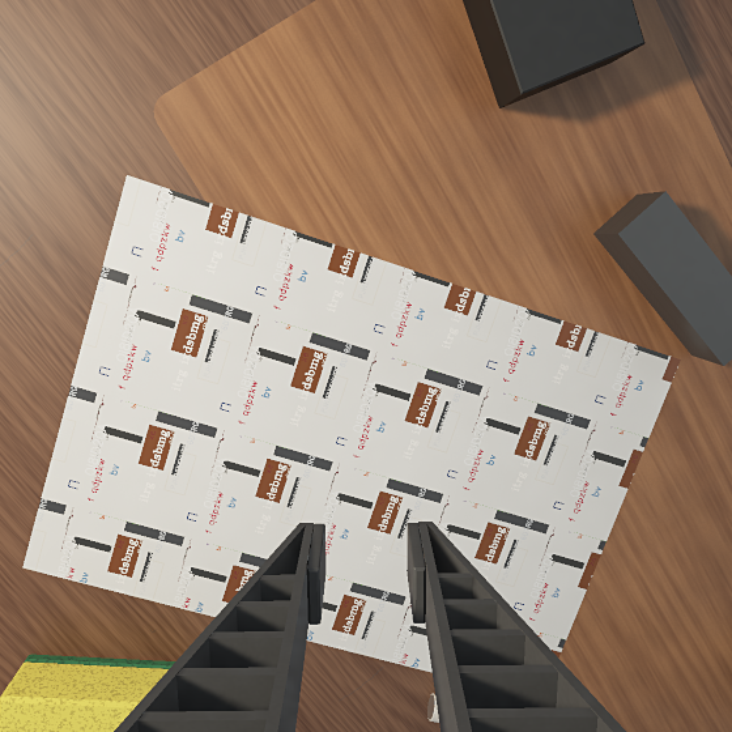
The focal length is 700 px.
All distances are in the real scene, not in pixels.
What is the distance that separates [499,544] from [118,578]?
0.676 feet

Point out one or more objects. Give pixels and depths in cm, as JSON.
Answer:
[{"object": "box", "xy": [549, 41], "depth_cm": 30.1}, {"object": "sponge", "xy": [76, 693], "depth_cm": 35.0}, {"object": "block", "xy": [673, 272], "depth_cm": 33.3}]

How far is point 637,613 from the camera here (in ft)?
1.310

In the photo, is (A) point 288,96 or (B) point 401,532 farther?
(B) point 401,532

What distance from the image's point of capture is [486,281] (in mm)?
357

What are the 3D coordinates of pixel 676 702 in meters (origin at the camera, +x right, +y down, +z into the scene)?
(0.183, 0.198, 0.413)

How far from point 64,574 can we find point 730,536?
36.5 centimetres

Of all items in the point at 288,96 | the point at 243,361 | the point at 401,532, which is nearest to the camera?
the point at 288,96

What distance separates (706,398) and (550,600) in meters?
0.140

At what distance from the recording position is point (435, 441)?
371mm

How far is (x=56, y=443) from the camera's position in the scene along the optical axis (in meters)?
0.356

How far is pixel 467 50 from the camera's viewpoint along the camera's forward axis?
13.20 inches

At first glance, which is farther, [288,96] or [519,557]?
[519,557]

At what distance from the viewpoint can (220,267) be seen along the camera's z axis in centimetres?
34.6

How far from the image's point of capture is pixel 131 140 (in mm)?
332

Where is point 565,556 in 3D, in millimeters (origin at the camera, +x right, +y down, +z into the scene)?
(111, 106, 389)

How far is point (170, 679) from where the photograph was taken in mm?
96

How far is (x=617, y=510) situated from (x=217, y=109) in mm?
295
